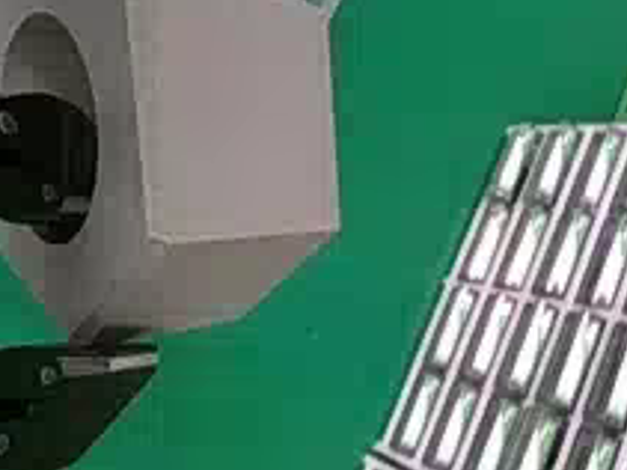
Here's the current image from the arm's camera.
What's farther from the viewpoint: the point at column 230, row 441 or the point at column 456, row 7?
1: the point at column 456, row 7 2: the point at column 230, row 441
1
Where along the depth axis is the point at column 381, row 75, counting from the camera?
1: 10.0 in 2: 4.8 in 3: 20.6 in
3
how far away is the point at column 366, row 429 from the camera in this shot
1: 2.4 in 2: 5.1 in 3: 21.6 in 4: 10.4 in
3
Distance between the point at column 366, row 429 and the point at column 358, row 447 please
0.7 in
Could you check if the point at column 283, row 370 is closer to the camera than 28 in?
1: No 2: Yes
2
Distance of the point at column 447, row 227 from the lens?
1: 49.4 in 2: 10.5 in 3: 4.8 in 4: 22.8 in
4
